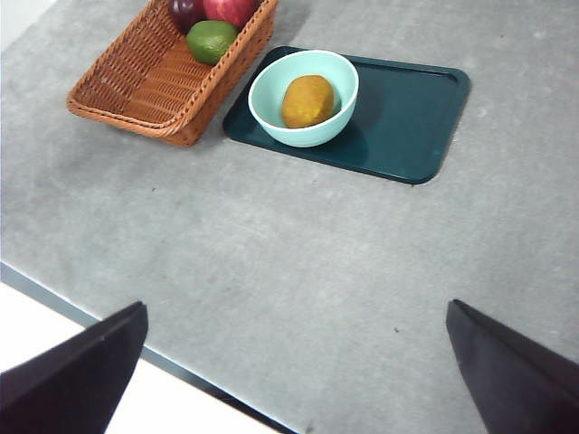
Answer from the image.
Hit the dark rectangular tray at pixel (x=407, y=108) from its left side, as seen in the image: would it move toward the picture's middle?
No
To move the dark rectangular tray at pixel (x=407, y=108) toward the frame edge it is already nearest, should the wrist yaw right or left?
Left
